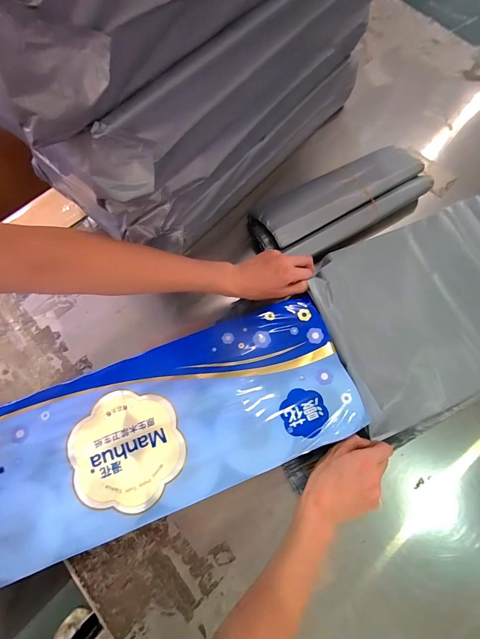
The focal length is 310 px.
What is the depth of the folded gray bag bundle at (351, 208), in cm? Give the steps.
Edge pixels: (256, 248), (424, 163)
Physical size ≈ 37.2 cm
Apparent size = √((424 - 256)² + (248 - 163)²) = 188 px
Depth = focal length × physical size / apparent size = 310 × 37.2 / 188 = 61.3 cm
